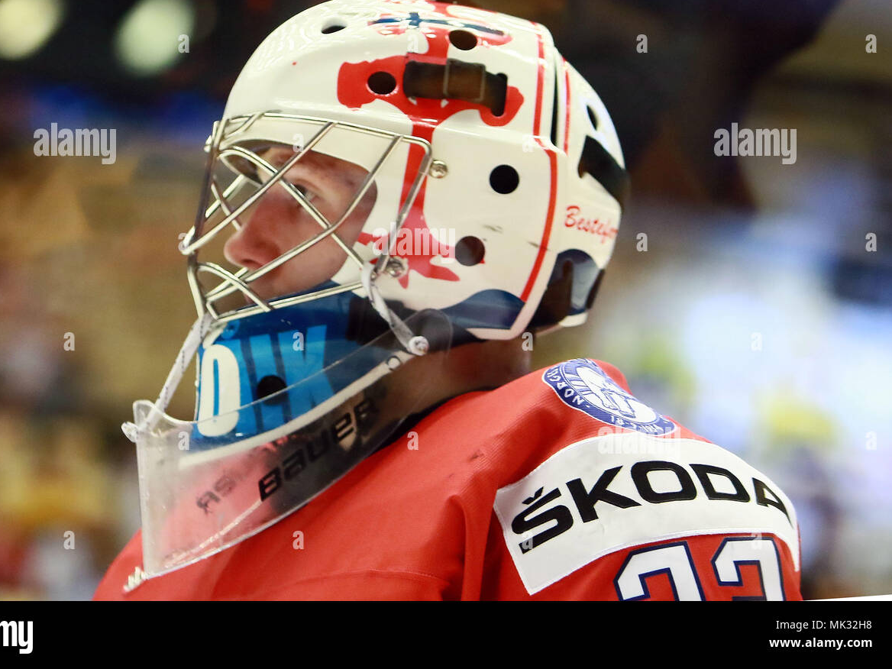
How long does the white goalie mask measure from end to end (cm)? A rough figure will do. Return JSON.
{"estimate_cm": 46}
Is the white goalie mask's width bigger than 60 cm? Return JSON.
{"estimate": false}
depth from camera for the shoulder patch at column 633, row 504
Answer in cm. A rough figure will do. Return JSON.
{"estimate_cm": 77}
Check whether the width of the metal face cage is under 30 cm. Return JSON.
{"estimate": true}
